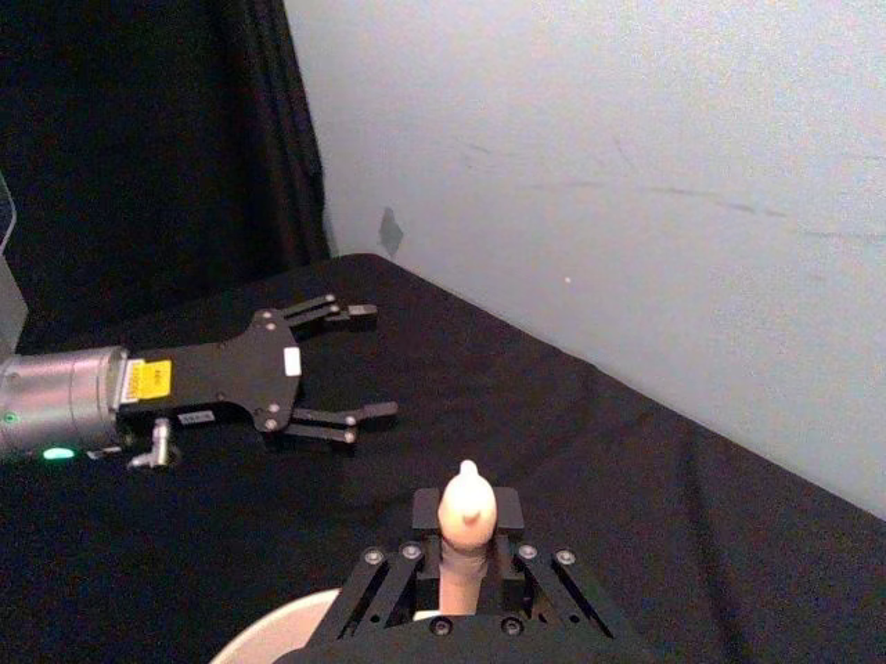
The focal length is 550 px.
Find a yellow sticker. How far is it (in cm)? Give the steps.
Location: (148, 379)
Edges: (126, 381), (170, 381)
Apparent size = 170 − 126 = 44 px
Real size ≈ 2.4 cm
Depth = focal length × real size / apparent size = 550 × 2.4 / 44 = 30.0 cm
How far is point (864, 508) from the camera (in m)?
0.35
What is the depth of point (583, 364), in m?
0.52
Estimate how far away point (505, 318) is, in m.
0.62
